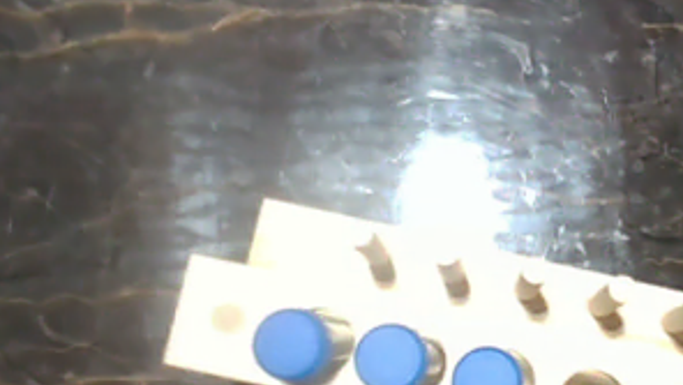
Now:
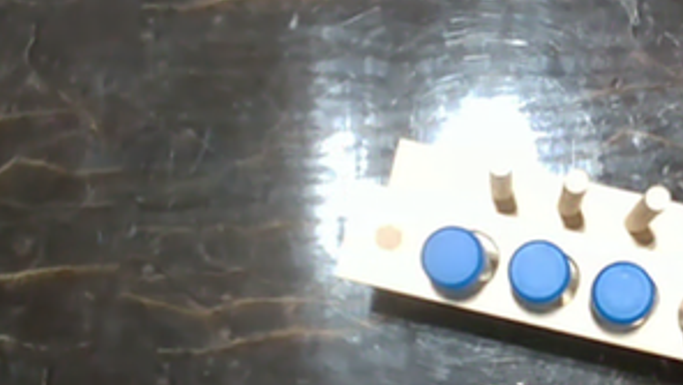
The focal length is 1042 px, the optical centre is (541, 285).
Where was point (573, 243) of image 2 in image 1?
[443, 319]
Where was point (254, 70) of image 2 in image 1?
[105, 123]
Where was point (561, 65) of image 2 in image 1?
[447, 117]
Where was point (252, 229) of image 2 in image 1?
[100, 299]
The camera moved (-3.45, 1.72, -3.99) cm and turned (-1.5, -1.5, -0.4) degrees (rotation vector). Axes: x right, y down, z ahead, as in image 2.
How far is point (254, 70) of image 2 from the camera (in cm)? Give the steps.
Match in image 1: (105, 123)
Lens distortion: small
Corrected for the turn = (105, 123) rotated by (1.5, 1.5, 0.4) degrees = (136, 94)
Shift in x = 136 - 254 = -118 px
Pixels from centre = 136 - 541 = -405 px
Depth = (focal length · move right - pixels from centre · move ahead) / shift = (1042 · (-3.45) - (-405) · (-3.99)) / (-118) = (-3594.9 - 1615.95) / (-118) = -5210.85 / (-118) = 44.2 cm
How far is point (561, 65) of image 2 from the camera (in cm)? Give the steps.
Match in image 1: (447, 117)
Lens distortion: small
Corrected for the turn = (447, 117) rotated by (1.5, 1.5, 0.4) degrees = (475, 89)
Shift in x = 475 - 561 = -86 px
Pixels from centre = 475 - 541 = -66 px
Depth = (focal length · move right - pixels from centre · move ahead) / shift = (1042 · (-3.45) - (-66) · (-3.99)) / (-86) = (-3594.9 - 263.34) / (-86) = -3858.24 / (-86) = 44.9 cm
